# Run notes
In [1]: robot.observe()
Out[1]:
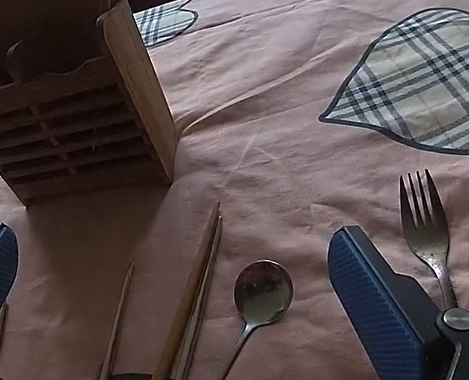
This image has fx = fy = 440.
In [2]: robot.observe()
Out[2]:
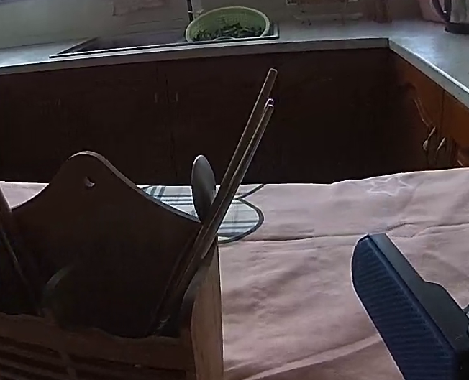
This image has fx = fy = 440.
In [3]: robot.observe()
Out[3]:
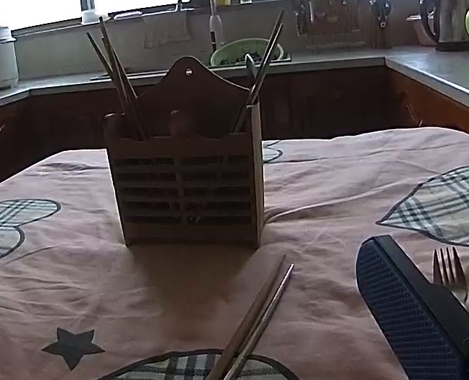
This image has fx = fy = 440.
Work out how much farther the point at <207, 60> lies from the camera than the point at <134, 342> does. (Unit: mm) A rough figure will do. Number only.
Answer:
1746
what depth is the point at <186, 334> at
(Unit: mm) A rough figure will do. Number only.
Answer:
318
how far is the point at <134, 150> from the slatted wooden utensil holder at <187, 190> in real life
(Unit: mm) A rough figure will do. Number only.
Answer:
65
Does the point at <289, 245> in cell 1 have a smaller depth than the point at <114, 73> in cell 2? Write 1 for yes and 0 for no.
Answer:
1
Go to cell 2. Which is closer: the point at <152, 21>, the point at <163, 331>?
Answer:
point at <163, 331>
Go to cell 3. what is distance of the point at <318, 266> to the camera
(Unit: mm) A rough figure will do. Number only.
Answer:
391
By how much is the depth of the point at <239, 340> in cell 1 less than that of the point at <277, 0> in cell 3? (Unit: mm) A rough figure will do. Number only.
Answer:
1743
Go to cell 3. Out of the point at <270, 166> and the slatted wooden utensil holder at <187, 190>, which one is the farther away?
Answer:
point at <270, 166>
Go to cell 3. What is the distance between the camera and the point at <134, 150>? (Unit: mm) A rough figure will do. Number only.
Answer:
425
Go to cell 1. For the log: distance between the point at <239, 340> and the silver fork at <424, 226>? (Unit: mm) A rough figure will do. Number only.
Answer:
127
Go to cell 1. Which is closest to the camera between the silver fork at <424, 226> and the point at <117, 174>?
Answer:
silver fork at <424, 226>
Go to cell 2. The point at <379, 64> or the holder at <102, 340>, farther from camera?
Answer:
point at <379, 64>
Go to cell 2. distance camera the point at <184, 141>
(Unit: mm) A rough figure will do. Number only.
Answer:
1482
